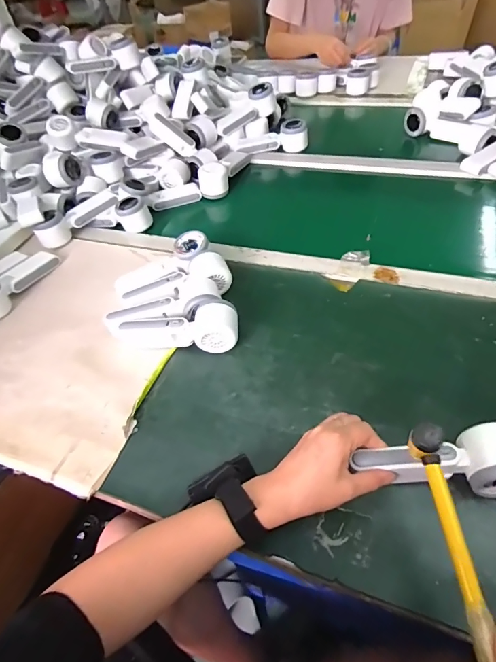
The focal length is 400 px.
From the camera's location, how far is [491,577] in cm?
35.3

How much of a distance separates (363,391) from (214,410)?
185 millimetres

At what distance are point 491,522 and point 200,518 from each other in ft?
0.907

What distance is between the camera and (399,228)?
5.566 feet

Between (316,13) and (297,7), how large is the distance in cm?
7.4

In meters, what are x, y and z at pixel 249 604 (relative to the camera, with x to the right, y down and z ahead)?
(0.004, 0.639, 0.938)

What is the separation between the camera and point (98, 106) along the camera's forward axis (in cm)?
91.0

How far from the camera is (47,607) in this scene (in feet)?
1.001

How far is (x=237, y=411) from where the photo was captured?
0.493 metres

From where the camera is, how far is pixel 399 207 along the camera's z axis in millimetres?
1637

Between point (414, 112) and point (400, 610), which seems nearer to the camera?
point (400, 610)

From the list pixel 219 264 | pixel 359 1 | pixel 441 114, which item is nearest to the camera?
pixel 219 264

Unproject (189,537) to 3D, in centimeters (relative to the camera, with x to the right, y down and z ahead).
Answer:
(-5.1, 17.9, 34.8)

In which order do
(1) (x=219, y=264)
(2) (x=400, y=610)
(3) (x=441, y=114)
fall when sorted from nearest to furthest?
(2) (x=400, y=610), (1) (x=219, y=264), (3) (x=441, y=114)

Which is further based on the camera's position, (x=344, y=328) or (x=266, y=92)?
(x=266, y=92)

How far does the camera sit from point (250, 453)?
0.449 metres

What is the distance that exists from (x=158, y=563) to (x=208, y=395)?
21.1cm

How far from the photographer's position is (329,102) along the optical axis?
1.164 meters

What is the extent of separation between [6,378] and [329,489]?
1.539ft

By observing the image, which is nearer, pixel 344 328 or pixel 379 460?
pixel 379 460

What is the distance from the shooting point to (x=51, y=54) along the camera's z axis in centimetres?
94.1

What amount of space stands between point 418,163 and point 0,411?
0.882 meters

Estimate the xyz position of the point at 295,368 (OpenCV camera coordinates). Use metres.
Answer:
(0.062, 0.049, 0.527)
